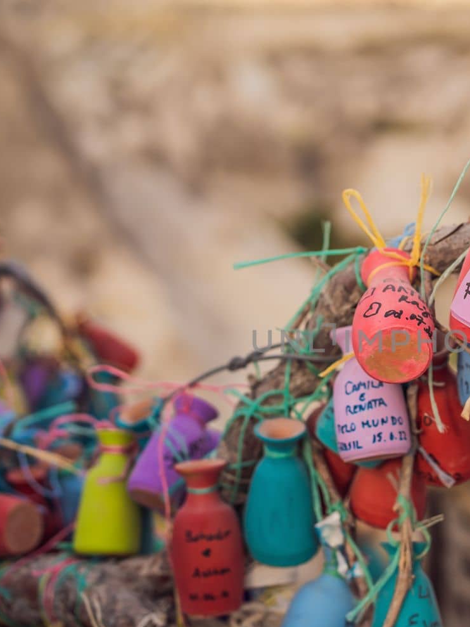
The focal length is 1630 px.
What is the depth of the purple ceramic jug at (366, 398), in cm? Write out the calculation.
Opposite edges: (350, 326), (363, 461)
True span ≈ 6.6 cm
Span in the image = √((363 - 350)² + (461 - 326)²) = 136 px
Depth = focal length · true span / span in the image = 1630 · 6.6 / 136 = 79.1 cm
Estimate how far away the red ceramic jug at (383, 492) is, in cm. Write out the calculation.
Opposite edges: (348, 494), (426, 494)
True span ≈ 4.0 cm
Span in the image = 426 - 348 = 78 px
Depth = focal length · true span / span in the image = 1630 · 4.0 / 78 = 83.6 cm
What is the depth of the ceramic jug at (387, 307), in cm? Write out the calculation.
Opposite edges: (393, 249), (392, 384)
True span ≈ 6.3 cm
Span in the image = √((393 - 392)² + (384 - 249)²) = 135 px
Depth = focal length · true span / span in the image = 1630 · 6.3 / 135 = 76.1 cm
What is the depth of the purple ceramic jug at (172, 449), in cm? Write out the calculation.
Opposite edges: (208, 402), (142, 505)
True span ≈ 6.9 cm
Span in the image = √((208 - 142)² + (505 - 402)²) = 122 px
Depth = focal length · true span / span in the image = 1630 · 6.9 / 122 = 92.2 cm
